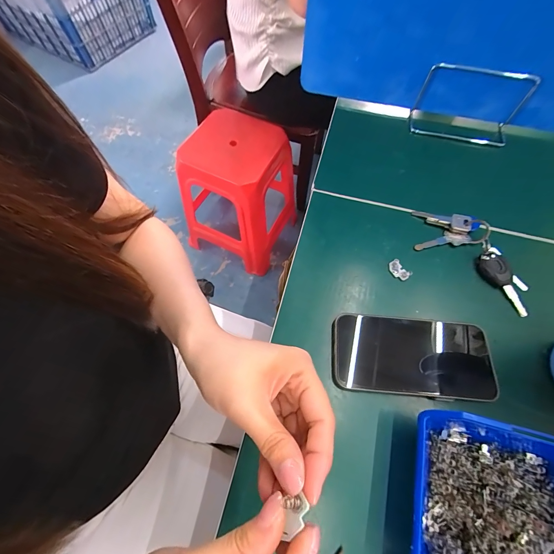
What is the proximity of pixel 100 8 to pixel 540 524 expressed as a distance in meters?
2.70

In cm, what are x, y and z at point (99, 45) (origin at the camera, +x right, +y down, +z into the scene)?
(-109.7, -143.2, 175.5)

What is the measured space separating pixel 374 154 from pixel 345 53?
158mm

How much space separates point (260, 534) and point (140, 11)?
8.663ft

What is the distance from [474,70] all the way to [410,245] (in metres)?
0.28

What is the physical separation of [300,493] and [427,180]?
0.52 meters

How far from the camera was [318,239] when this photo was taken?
0.37m

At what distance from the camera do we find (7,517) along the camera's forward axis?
0.16 metres

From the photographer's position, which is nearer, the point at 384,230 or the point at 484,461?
the point at 484,461

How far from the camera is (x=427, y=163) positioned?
1.599ft

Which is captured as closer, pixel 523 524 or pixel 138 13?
pixel 523 524

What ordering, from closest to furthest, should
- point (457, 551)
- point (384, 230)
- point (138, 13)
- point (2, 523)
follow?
point (2, 523), point (457, 551), point (384, 230), point (138, 13)

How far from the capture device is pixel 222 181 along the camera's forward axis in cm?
79.9

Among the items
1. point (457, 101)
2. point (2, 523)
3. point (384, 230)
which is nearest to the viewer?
point (2, 523)

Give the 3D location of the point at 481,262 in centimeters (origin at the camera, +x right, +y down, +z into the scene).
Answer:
(25.1, -1.8, 34.9)

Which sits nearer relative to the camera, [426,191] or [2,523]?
[2,523]

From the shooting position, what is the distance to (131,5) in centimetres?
180.5

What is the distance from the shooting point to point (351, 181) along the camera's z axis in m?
0.55

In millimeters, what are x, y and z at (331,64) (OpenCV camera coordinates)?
(85, -329, 439)

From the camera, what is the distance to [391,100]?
472 mm

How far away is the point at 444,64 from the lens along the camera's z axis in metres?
0.40

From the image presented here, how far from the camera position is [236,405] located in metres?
0.17

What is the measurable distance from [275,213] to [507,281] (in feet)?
3.61
